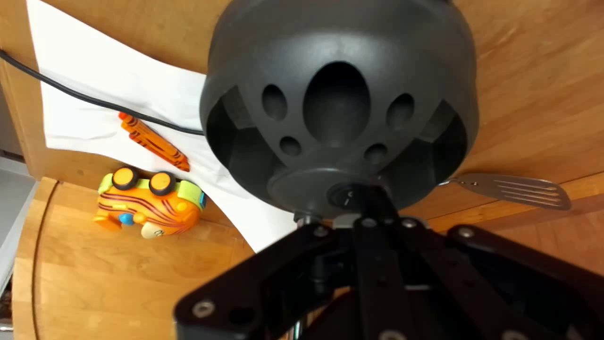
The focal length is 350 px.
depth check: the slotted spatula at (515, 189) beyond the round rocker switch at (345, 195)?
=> Yes.
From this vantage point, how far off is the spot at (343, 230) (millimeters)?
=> 132 mm.
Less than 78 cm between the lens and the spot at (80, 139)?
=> Yes.
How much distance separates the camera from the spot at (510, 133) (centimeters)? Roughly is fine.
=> 27 cm.
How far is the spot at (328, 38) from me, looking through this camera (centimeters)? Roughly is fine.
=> 14 cm.
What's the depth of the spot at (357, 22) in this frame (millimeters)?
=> 145 mm.
